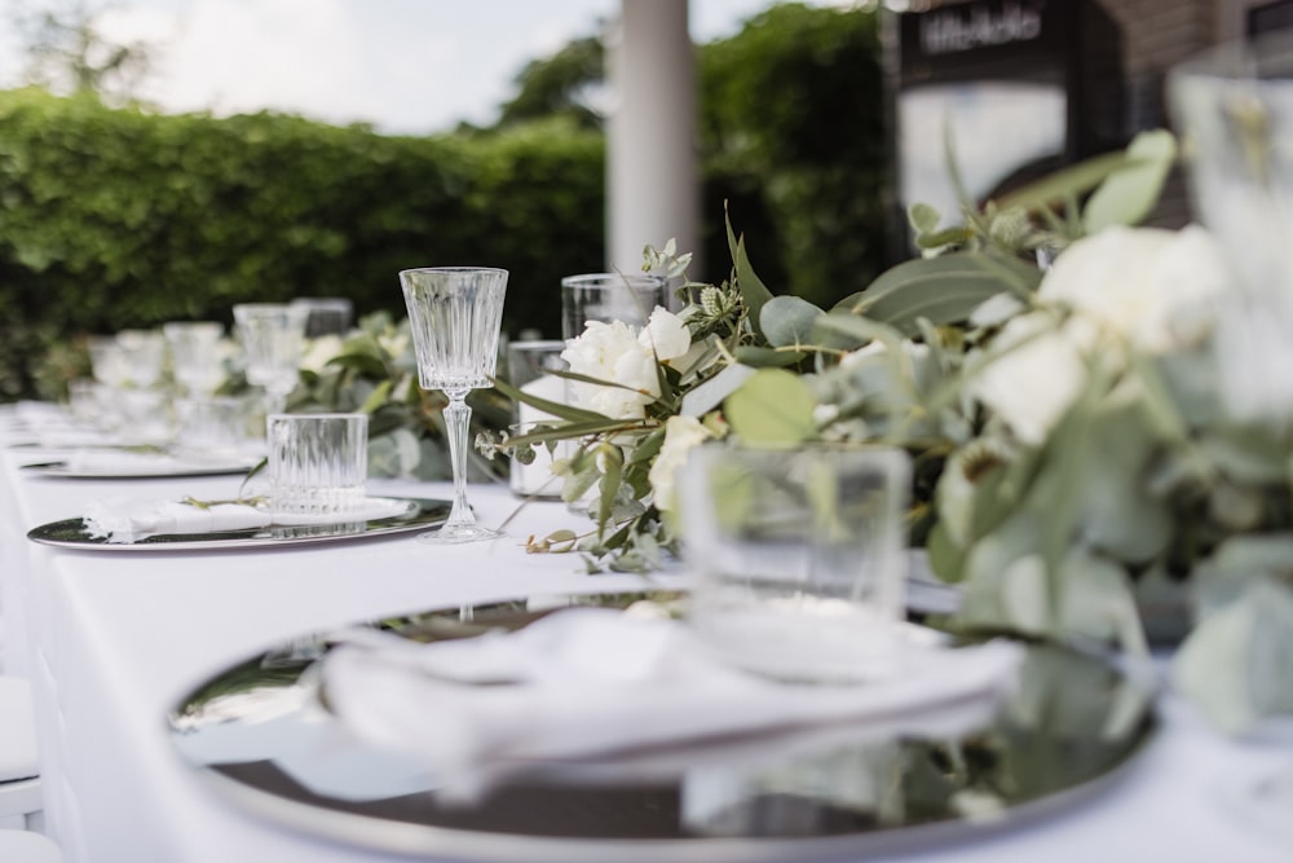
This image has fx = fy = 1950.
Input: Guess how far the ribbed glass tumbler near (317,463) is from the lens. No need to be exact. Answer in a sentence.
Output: The estimated depth of the ribbed glass tumbler near (317,463) from the camera is 1.5 m.
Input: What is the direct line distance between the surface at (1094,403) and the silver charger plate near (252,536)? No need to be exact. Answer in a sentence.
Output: The estimated distance from the silver charger plate near (252,536) to the surface at (1094,403) is 0.6 m.
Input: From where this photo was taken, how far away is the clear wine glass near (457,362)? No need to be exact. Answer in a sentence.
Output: The clear wine glass near (457,362) sits 1.4 m from the camera.
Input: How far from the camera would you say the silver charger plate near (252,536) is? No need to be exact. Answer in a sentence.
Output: Along the camera's viewing axis, the silver charger plate near (252,536) is 1.4 m out.
